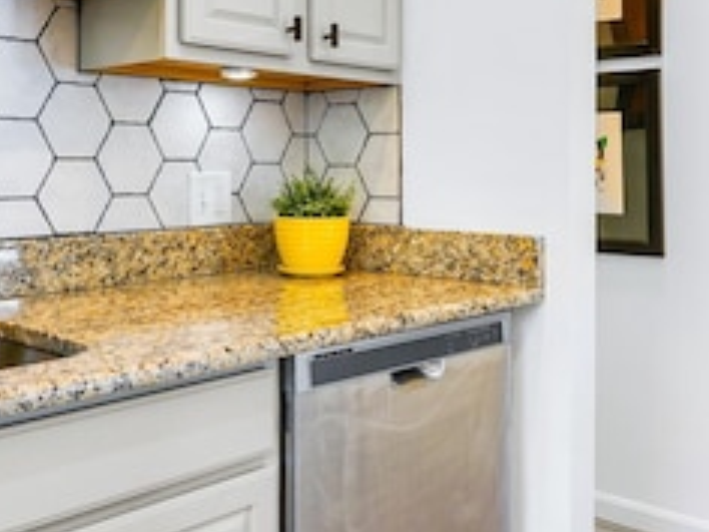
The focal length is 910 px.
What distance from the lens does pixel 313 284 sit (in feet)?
6.78

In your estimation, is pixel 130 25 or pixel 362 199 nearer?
pixel 130 25

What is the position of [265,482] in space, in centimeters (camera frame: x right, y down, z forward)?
(-15, 34, 148)

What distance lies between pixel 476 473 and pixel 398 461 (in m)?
0.26

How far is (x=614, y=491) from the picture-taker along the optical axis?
127 inches

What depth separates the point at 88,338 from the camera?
141 cm

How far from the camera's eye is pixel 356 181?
2310mm

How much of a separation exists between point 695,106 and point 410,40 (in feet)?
4.02

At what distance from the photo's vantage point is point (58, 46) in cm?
187

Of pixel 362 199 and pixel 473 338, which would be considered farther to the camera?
pixel 362 199

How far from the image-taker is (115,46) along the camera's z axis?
5.95 ft

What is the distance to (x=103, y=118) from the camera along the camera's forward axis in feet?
6.46

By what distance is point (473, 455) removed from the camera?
1854 mm

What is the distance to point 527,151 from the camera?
6.48 feet

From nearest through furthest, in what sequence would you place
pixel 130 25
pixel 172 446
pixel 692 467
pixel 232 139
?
1. pixel 172 446
2. pixel 130 25
3. pixel 232 139
4. pixel 692 467

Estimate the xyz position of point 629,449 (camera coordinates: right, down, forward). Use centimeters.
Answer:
(91, 60, 317)

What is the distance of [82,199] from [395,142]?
0.76 m

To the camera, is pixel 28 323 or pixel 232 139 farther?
pixel 232 139

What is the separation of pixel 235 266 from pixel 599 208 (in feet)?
4.68

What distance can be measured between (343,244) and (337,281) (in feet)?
0.34

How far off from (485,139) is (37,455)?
1.24 metres

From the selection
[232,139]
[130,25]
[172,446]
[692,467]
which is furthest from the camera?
[692,467]

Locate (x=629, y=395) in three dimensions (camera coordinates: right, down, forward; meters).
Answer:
(0.91, 0.42, 3.15)
